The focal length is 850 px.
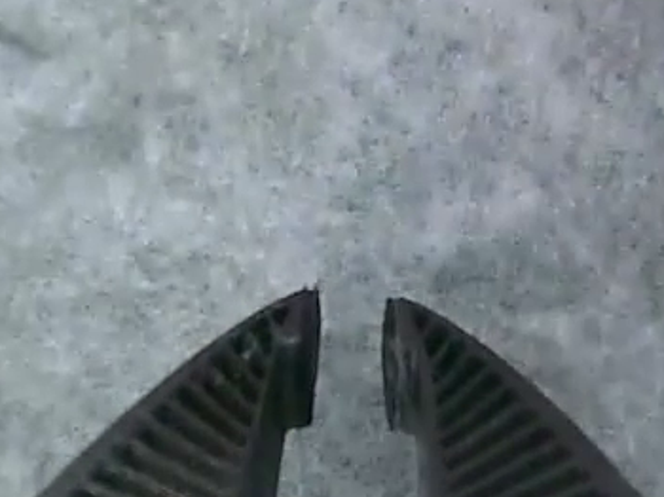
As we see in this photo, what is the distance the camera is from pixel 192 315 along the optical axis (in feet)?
0.46

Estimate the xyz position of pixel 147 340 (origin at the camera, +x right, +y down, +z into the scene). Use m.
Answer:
(-0.029, 0.014, 0.138)

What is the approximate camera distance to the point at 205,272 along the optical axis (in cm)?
14.0

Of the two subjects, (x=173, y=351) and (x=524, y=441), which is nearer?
(x=524, y=441)

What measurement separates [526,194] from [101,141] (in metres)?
0.07

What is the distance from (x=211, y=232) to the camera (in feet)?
0.46

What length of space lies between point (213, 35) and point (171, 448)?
0.239 ft

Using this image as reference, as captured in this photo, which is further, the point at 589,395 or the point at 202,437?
the point at 589,395

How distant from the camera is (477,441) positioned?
0.10 metres

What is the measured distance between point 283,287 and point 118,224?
1.09 inches

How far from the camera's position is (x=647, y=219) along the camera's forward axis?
146mm

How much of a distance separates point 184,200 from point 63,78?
27 mm

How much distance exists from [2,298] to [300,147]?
0.169 ft

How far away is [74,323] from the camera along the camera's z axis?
137 mm

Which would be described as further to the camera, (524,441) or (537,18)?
(537,18)

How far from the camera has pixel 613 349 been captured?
146mm

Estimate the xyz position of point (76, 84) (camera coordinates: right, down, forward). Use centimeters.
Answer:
(-4.0, -2.6, 14.0)

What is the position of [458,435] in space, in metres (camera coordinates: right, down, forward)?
(0.015, 0.022, 0.103)

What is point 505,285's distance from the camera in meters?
0.14

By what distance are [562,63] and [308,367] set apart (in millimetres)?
72

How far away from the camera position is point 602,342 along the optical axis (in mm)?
146
